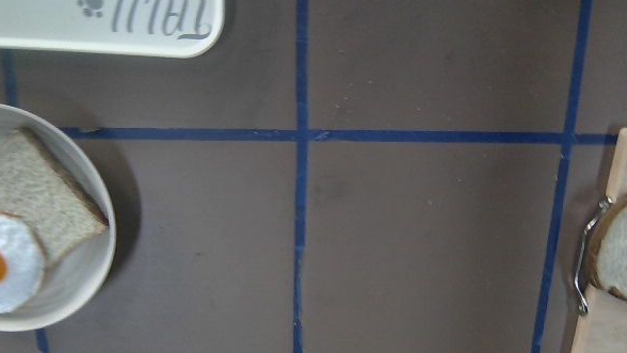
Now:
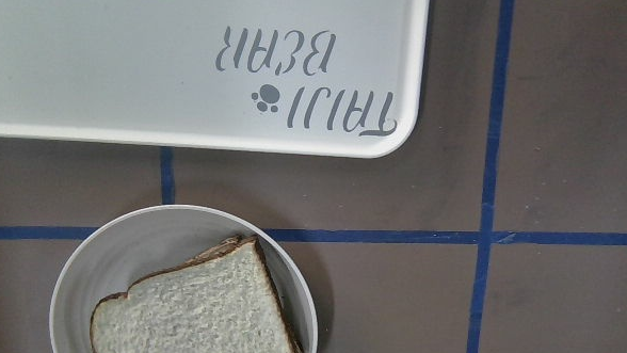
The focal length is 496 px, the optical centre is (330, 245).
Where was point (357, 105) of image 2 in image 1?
[174, 10]
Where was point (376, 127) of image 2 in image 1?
[193, 31]
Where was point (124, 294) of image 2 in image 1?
out of view
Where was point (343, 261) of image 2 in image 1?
[176, 158]
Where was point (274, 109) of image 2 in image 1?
[99, 15]
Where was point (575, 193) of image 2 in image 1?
[380, 93]
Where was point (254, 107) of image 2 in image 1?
[80, 13]
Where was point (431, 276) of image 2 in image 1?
[257, 172]
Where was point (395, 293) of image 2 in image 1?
[225, 188]
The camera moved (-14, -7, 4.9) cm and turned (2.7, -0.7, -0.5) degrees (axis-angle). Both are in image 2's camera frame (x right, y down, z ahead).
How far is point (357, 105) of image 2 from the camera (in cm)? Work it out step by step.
Same point in image 1: (174, 10)
Lens distortion: small
With the camera's turn undone = (174, 10) rotated by (-2.7, 0.7, 0.5) degrees = (186, 38)
Parallax in x = 186 − 357 = -171 px
Pixels from centre = 186 − 330 = -144 px
Depth = (focal length × move right − pixels from centre × move ahead) ÷ parallax = (496 × (-14) − (-144) × 4.9) ÷ (-171) = (-6944 − (-705.6)) ÷ (-171) = -6238.4 ÷ (-171) = 36.5 cm
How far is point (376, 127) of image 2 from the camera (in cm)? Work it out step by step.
Same point in image 1: (193, 31)
Lens distortion: small
With the camera's turn undone = (193, 31) rotated by (-2.7, 0.7, 0.5) degrees = (204, 58)
Parallax in x = 204 − 376 = -172 px
Pixels from centre = 204 − 330 = -126 px
Depth = (focal length × move right − pixels from centre × move ahead) ÷ parallax = (496 × (-14) − (-126) × 4.9) ÷ (-172) = (-6944 − (-617.4)) ÷ (-172) = -6326.6 ÷ (-172) = 36.8 cm
